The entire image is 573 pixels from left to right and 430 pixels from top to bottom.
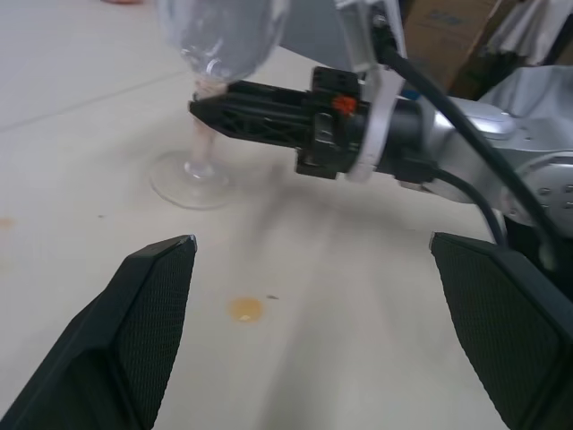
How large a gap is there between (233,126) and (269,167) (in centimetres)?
10.6

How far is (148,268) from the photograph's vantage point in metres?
0.073

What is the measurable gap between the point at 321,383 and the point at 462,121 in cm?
14.8

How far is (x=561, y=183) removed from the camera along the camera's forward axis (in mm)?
188

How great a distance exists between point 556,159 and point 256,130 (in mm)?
164

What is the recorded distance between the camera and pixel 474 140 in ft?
0.579

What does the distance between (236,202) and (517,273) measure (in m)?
0.212

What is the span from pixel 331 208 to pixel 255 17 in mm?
157

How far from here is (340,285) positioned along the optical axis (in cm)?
23.1

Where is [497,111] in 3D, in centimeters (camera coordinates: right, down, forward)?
(12.5, -6.3, 20.5)

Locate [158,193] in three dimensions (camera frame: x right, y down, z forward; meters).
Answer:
(-0.087, -0.017, 0.245)

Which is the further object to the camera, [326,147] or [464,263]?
[326,147]

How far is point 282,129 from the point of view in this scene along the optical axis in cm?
20.2

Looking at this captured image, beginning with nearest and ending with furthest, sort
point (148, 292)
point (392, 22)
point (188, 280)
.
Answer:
point (148, 292)
point (188, 280)
point (392, 22)

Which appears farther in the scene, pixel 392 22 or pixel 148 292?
pixel 392 22

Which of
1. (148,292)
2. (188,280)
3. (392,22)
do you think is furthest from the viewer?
(392,22)

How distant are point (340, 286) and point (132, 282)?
0.178m

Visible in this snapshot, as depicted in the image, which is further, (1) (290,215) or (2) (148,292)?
(1) (290,215)

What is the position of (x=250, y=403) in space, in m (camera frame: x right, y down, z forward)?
(-0.016, 0.085, 0.160)

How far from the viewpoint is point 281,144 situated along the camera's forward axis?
0.210m

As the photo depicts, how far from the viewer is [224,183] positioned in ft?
0.906

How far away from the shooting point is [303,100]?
0.202m

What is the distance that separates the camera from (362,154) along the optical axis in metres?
0.194
